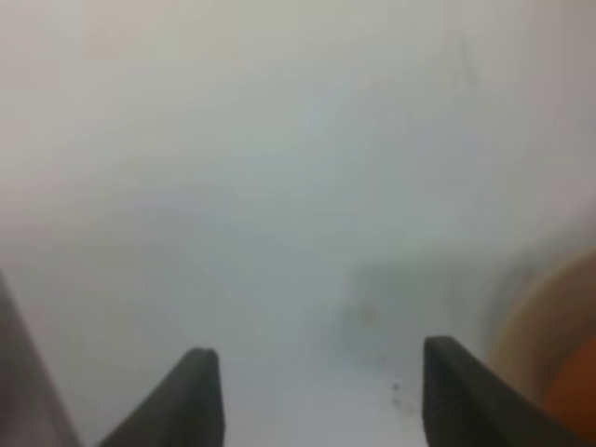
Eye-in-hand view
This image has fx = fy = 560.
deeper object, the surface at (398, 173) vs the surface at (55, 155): surface at (55, 155)
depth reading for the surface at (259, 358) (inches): 7.9
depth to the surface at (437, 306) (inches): 7.2
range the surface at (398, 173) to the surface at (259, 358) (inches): 3.2
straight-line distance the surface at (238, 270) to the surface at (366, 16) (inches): 3.7
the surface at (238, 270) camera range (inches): 7.8
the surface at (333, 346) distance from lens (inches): 7.6
